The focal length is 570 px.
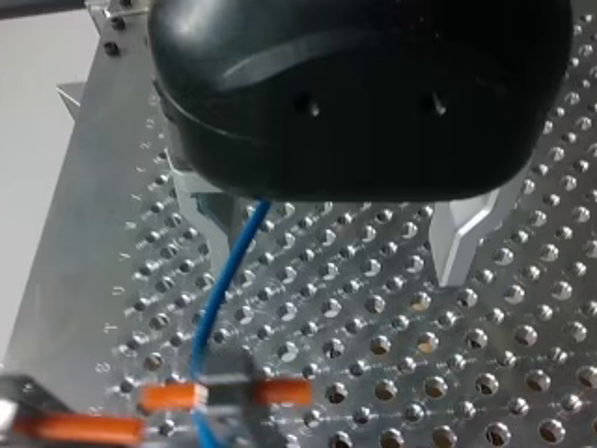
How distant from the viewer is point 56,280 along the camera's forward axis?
0.285 m

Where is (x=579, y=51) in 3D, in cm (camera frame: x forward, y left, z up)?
(34.3, -16.7, 10.3)

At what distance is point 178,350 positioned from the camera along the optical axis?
0.251 meters

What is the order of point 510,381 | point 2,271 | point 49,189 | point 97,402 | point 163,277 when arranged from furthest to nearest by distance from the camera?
point 49,189 > point 2,271 > point 163,277 > point 97,402 > point 510,381

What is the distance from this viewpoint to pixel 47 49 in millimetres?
474

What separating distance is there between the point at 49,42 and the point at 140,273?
0.295 m

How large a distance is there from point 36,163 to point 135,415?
0.703ft

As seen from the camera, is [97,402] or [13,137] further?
[13,137]

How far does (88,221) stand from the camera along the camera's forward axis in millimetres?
307

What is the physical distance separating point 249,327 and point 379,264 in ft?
0.218

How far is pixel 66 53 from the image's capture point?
469 mm

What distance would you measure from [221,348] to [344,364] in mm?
55

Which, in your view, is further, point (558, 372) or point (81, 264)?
point (81, 264)

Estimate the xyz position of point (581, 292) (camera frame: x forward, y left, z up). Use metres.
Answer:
(0.242, -0.120, -0.029)

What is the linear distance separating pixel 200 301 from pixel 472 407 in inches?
5.06

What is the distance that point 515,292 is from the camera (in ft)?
0.798

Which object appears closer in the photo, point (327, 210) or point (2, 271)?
point (327, 210)

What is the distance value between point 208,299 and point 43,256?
0.318 feet

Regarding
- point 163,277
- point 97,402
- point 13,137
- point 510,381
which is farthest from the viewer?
point 13,137

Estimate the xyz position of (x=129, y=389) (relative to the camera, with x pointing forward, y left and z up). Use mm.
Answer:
(244, 73, -72)

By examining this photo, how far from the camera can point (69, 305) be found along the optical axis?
0.902 ft

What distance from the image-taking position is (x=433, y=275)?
0.254 meters

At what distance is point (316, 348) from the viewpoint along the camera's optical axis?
0.786 feet
